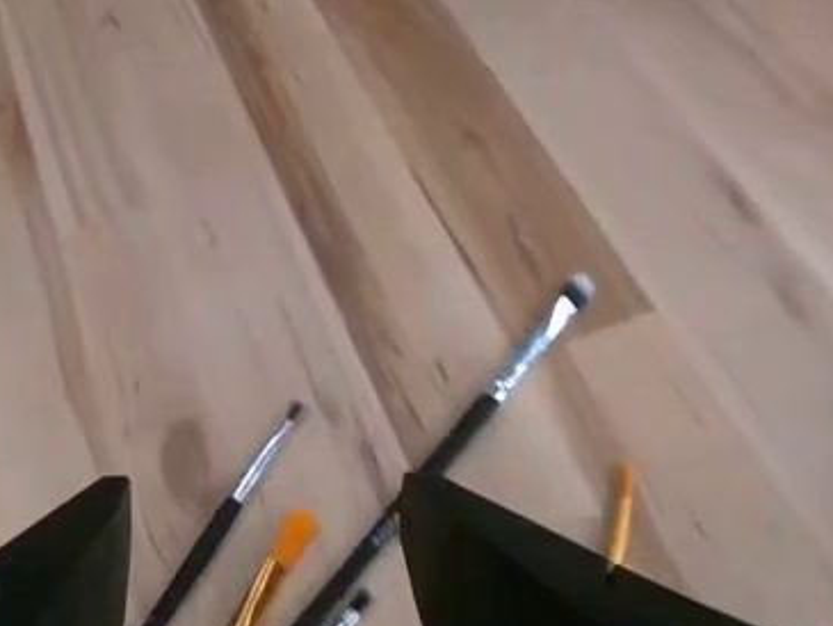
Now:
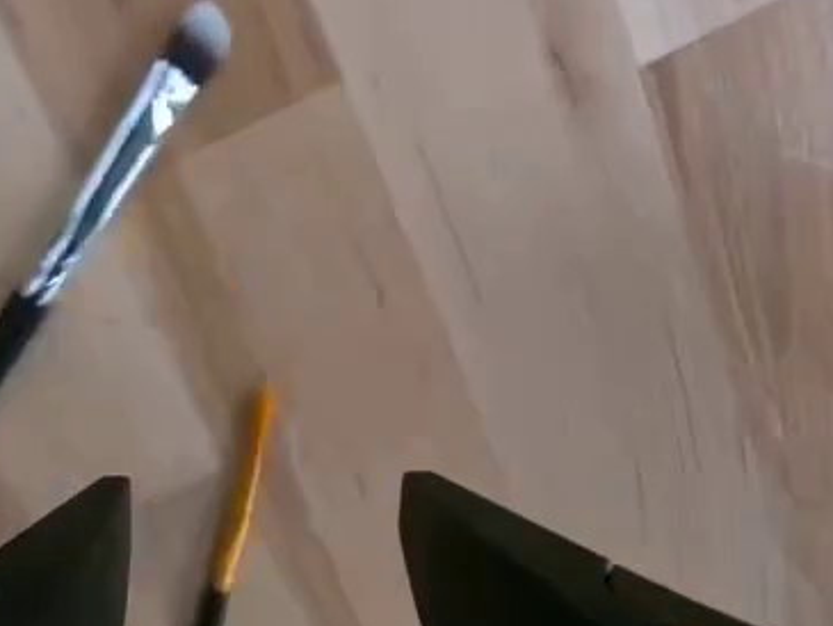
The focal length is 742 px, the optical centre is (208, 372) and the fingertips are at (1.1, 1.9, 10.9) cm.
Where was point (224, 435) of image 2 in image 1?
[602, 492]
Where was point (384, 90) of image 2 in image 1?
[681, 313]
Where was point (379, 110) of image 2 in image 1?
[681, 324]
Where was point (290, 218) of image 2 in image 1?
[635, 373]
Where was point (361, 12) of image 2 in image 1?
[662, 278]
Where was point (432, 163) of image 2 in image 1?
[718, 351]
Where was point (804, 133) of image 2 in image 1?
out of view
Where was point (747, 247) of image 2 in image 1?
out of view
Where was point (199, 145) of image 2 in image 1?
[579, 336]
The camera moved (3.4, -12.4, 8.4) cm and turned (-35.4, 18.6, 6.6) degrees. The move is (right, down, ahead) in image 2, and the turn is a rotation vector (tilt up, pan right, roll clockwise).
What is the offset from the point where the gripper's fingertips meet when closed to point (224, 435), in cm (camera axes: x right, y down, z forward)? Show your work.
Match in image 1: (602, 492)
Lens distortion: small
Corrected for the turn = (602, 492) rotated by (35.4, -18.6, -6.6) degrees = (334, -18)
Parallax in y = -18 - 435 = -453 px
Pixels from centre = -18 - 372 = -390 px
Depth = (focal length * move down - pixels from centre * move ahead) / parallax = (742 * (-12.4) - (-390) * 8.4) / (-453) = (-9200.8 - (-3276)) / (-453) = -5924.8 / (-453) = 13.1 cm
Right of the camera = (x - centre x) * depth / focal length = (224 - 208) * 13.1 / 742 = 0.3 cm
Down from the camera = (y - centre y) * depth / focal length = (435 - 372) * 13.1 / 742 = 1.1 cm
Offset = (right, down, depth) - fingertips = (0.3, 1.1, 13.1) - (1.1, 1.9, 10.9) = (-0.8, -0.8, 2.2) cm
Between the fingers? no
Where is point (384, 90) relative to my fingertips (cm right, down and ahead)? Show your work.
Match in image 1: (681, 313)
Lens distortion: small
Corrected for the turn = (681, 313) rotated by (35.4, -18.6, -6.6) degrees = (432, -249)
Parallax in y = -249 - 90 = -339 px
Pixels from centre = -249 - 372 = -621 px
Depth = (focal length * move down - pixels from centre * move ahead) / parallax = (742 * (-12.4) - (-621) * 8.4) / (-339) = (-9200.8 - (-5216.4)) / (-339) = -3984.4 / (-339) = 11.8 cm
Right of the camera = (x - centre x) * depth / focal length = (384 - 208) * 11.8 / 742 = 2.8 cm
Down from the camera = (y - centre y) * depth / focal length = (90 - 372) * 11.8 / 742 = -4.5 cm
Offset = (right, down, depth) - fingertips = (2.8, -4.5, 11.8) - (1.1, 1.9, 10.9) = (1.7, -6.4, 0.9) cm
Between the fingers? no
